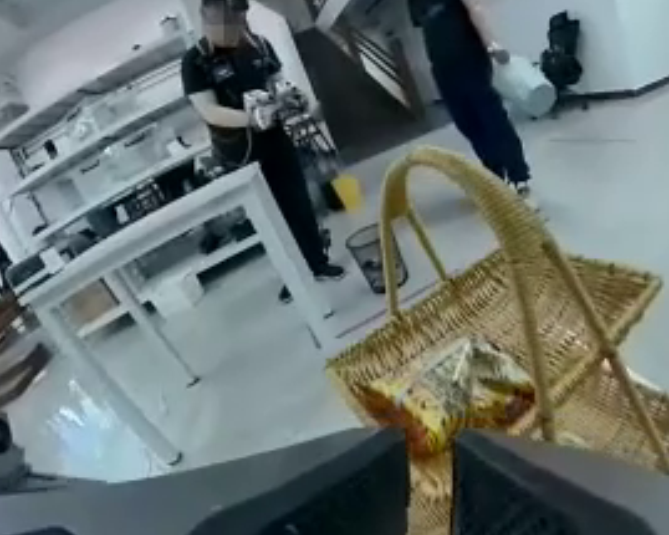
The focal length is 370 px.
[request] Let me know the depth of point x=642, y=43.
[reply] It's about 259.6 centimetres away.
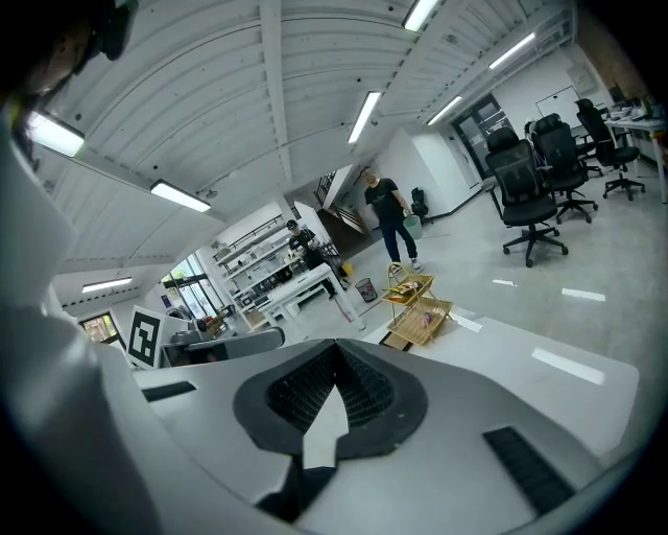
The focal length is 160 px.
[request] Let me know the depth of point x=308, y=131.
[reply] It's about 234.5 centimetres away.
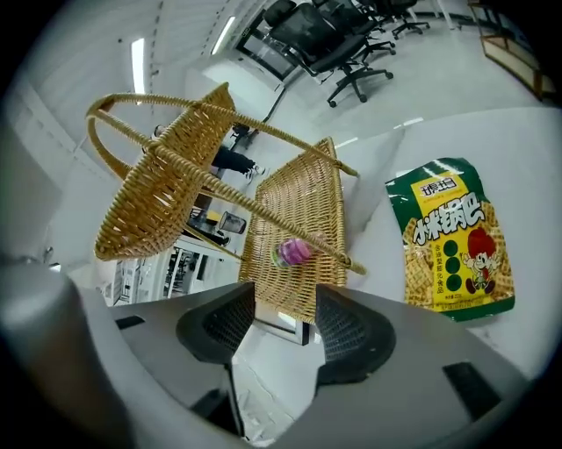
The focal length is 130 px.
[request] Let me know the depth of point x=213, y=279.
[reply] It's about 189.3 centimetres away.
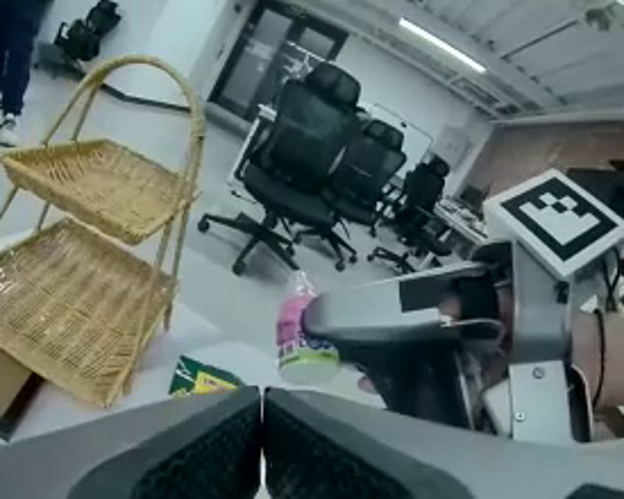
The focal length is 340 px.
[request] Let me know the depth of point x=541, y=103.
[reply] It's about 387.1 centimetres away.
